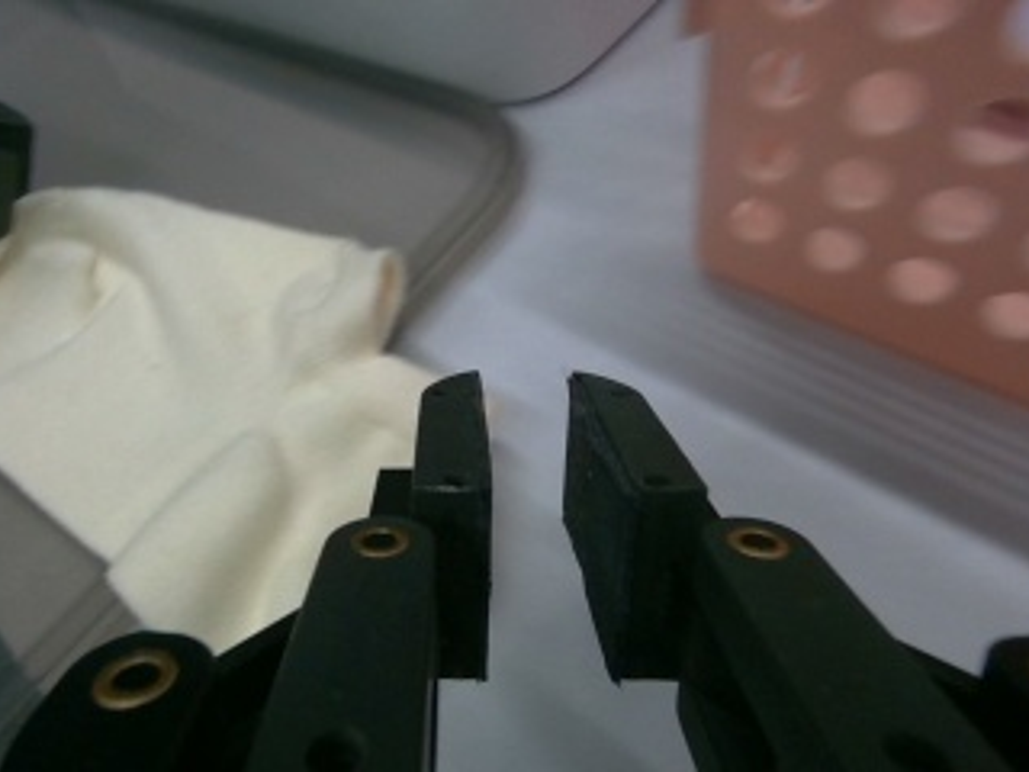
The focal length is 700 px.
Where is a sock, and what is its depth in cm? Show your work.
Location: (184, 400)
Endpoints: (52, 516), (313, 236)
Apparent size = √((313 − 52)² + (516 − 236)²) = 383 px
True size ≈ 8.2 cm
Distance from the camera = focal length × true size ÷ apparent size = 700 × 8.2 ÷ 383 = 15.0 cm
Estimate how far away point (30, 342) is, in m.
0.165
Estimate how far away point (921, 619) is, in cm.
11.0
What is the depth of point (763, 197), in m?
0.127
